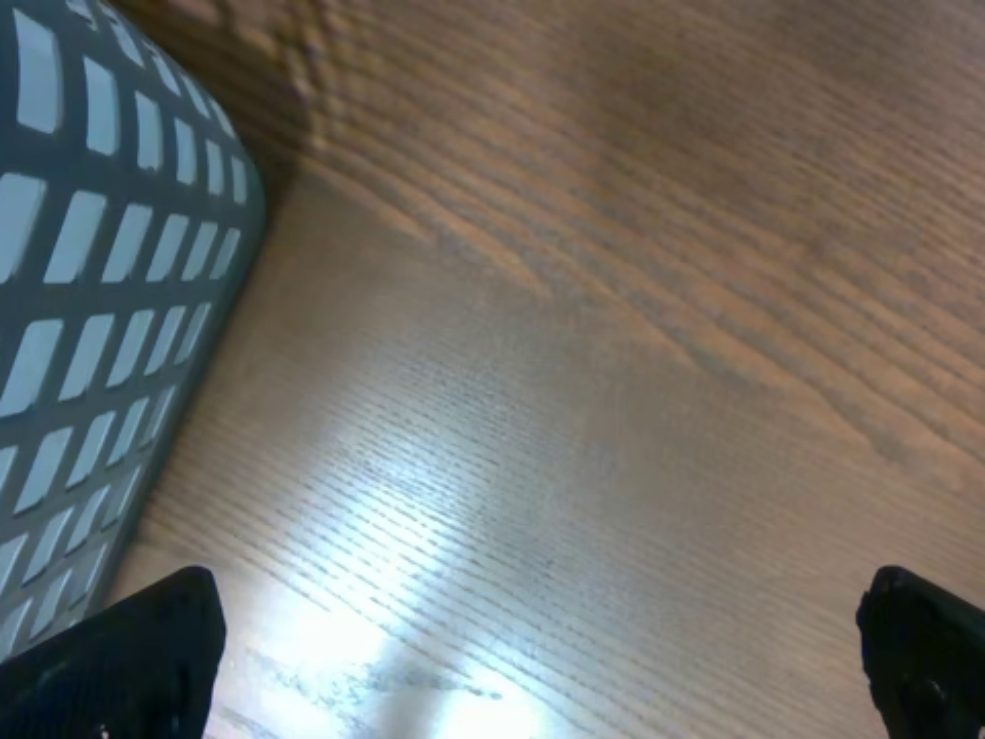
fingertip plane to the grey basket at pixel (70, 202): 8.4 cm.
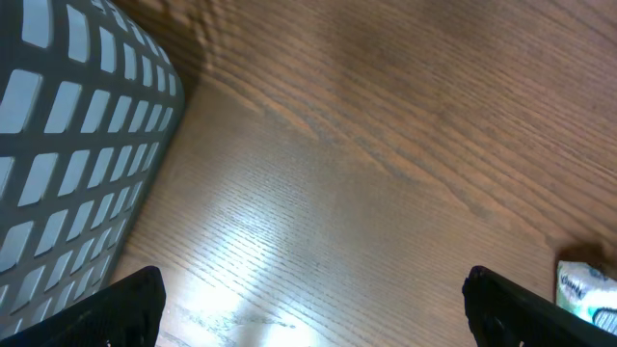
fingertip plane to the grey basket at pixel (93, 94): 8.4 cm.
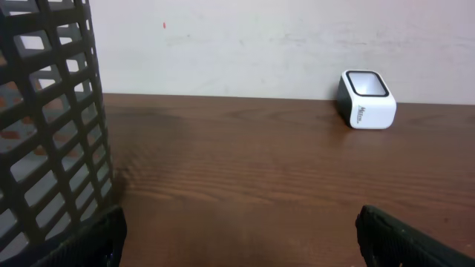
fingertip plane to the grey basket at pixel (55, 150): 8.5 cm.
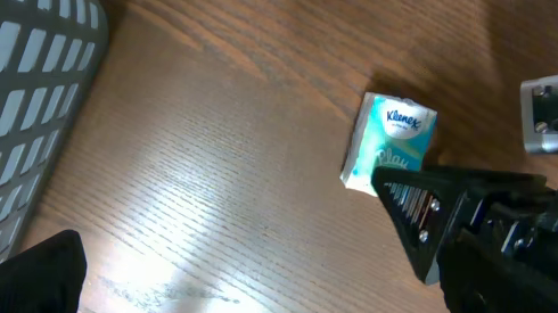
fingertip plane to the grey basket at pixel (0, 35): 8.5 cm.
